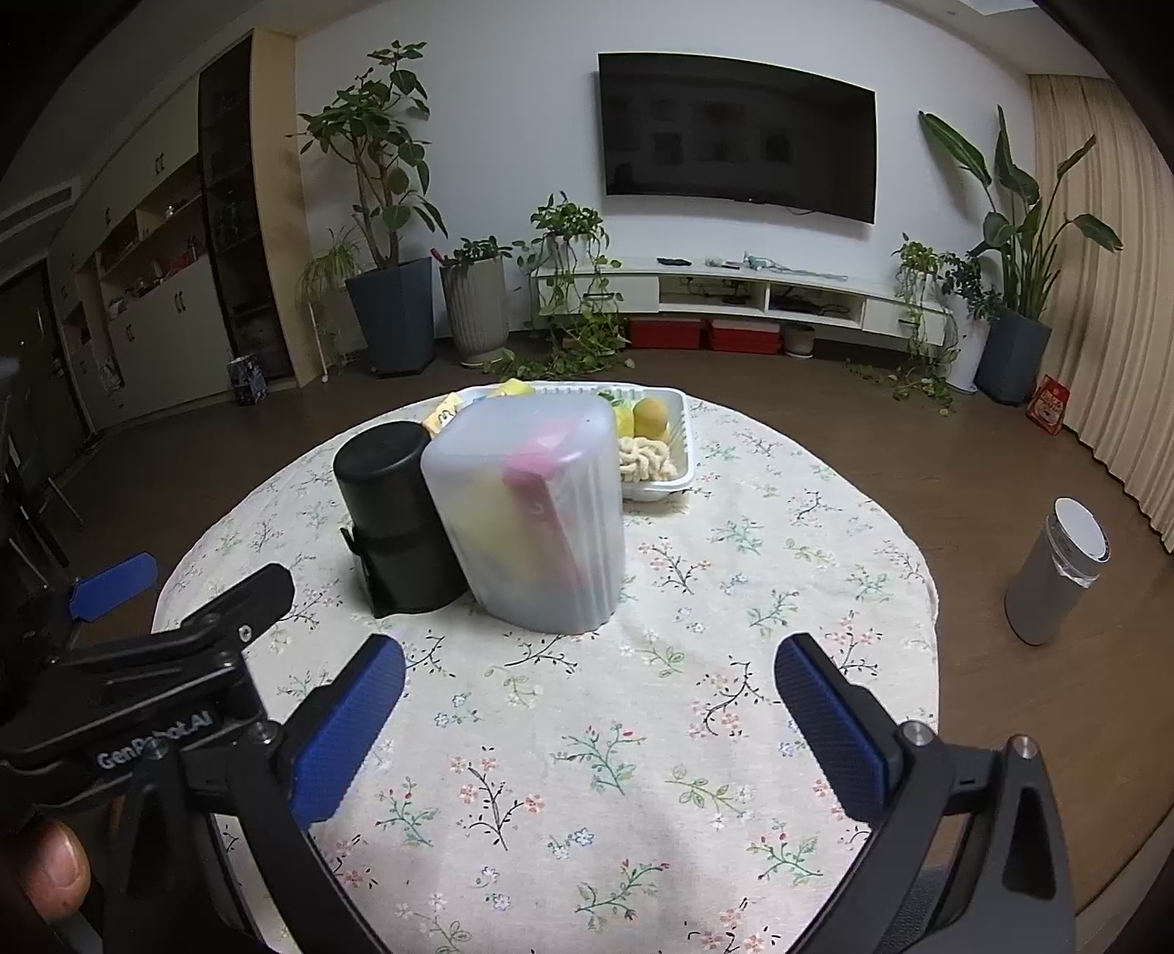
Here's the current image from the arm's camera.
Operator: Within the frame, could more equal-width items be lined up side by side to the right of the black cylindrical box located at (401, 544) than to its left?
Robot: Yes.
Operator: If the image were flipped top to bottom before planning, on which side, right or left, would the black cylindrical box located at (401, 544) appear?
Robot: Left.
